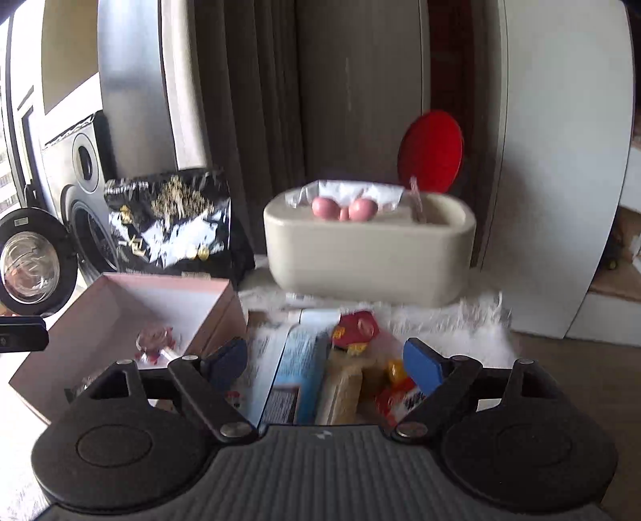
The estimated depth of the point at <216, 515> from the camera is 3 cm.
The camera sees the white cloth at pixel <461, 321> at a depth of 30 cm.
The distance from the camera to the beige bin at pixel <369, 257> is 30 cm.
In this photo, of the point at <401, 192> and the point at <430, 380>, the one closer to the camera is the point at <430, 380>.
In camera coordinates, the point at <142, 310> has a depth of 32 cm.
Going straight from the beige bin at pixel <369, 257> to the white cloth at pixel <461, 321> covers 12 cm.
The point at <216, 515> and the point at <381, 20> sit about 77 cm from each other.
